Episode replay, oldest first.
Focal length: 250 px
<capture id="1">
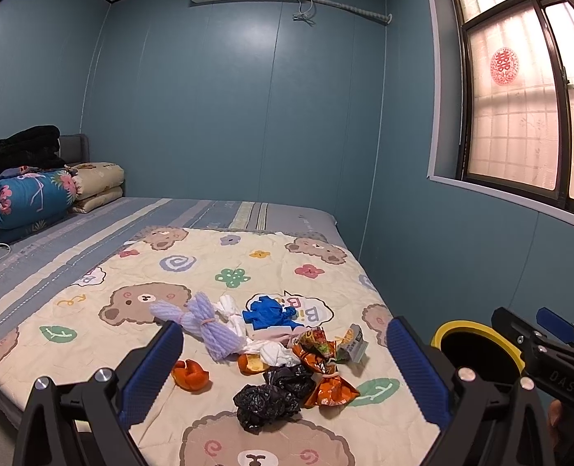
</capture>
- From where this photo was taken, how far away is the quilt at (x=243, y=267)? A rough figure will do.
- 0.73 metres.
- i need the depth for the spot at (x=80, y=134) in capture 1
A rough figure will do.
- That's 1.69 metres.
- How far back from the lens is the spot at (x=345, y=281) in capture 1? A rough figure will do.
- About 0.70 metres from the camera.
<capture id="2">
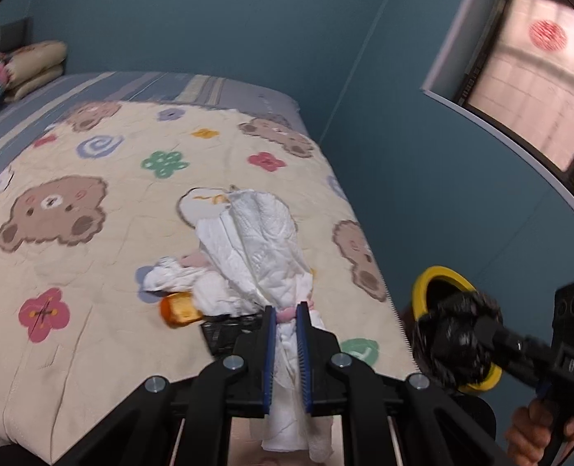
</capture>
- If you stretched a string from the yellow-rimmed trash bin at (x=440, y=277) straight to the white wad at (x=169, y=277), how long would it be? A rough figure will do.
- It comes to 0.49 metres.
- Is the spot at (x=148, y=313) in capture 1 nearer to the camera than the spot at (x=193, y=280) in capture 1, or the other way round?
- The spot at (x=148, y=313) in capture 1 is the nearer one.
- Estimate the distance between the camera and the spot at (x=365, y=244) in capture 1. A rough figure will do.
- Roughly 1.92 metres.
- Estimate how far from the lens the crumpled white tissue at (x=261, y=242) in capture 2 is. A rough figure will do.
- 0.12 metres or so.
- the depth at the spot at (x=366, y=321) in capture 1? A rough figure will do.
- Maybe 0.52 metres.
